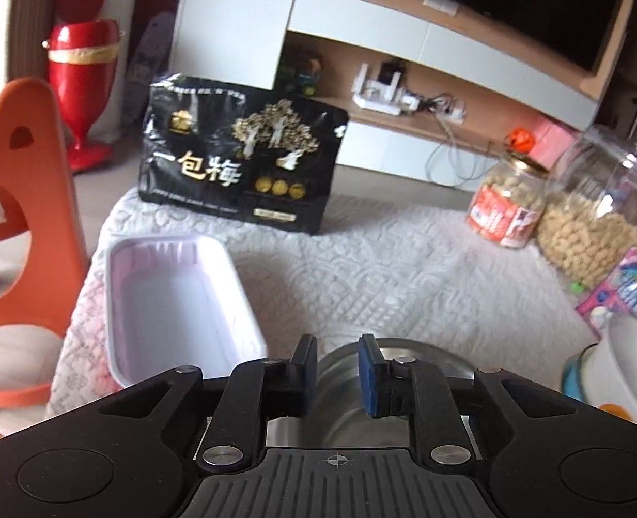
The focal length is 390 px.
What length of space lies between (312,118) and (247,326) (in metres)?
0.250

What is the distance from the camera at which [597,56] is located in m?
1.574

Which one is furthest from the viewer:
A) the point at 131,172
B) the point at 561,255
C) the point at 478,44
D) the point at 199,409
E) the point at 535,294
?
the point at 478,44

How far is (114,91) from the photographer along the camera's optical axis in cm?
134.2

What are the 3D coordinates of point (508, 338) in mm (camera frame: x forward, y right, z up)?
(413, 224, -96)

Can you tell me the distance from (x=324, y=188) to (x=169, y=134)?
199 millimetres

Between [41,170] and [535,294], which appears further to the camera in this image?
[535,294]

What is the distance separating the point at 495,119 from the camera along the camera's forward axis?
6.661 feet

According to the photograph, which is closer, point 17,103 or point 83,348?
point 83,348

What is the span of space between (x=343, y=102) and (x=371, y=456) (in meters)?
1.908

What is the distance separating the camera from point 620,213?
50.4 cm

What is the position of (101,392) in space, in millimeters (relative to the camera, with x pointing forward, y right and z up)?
(244, -163, -100)

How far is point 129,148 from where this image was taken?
1.458m

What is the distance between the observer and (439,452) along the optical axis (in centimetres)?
6.2

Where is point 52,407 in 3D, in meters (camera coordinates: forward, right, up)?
(0.223, -0.199, -0.111)

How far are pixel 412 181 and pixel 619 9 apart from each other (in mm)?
1717

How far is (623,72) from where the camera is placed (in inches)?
64.54

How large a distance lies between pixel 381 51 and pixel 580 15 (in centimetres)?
123.0

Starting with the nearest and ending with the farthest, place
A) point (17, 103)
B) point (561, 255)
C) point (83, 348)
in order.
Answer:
point (83, 348), point (17, 103), point (561, 255)

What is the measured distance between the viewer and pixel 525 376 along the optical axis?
36.8cm

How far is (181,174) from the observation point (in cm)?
43.4

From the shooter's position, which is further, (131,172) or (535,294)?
(131,172)

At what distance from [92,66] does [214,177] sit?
0.992 metres
